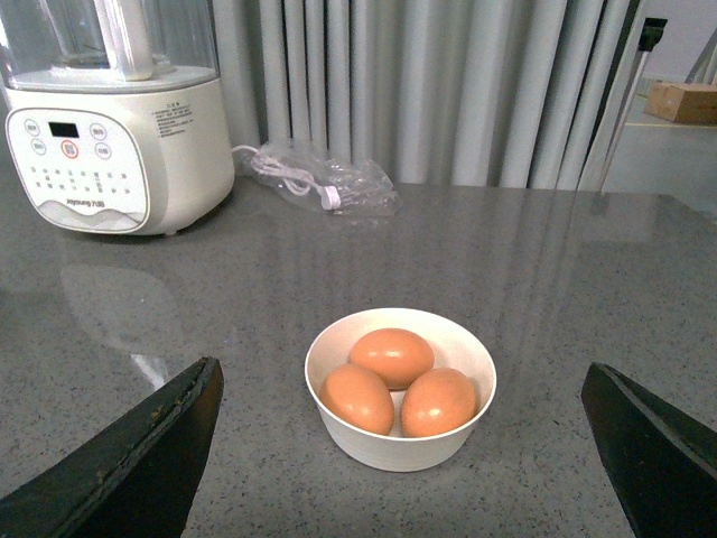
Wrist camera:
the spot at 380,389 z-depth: 268 millimetres
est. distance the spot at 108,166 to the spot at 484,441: 438 millimetres
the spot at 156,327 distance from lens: 385 millimetres
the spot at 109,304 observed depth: 417 millimetres
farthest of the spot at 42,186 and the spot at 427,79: The spot at 427,79
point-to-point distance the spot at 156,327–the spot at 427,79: 505 millimetres
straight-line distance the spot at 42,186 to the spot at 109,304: 177 millimetres
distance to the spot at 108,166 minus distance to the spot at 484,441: 172 millimetres
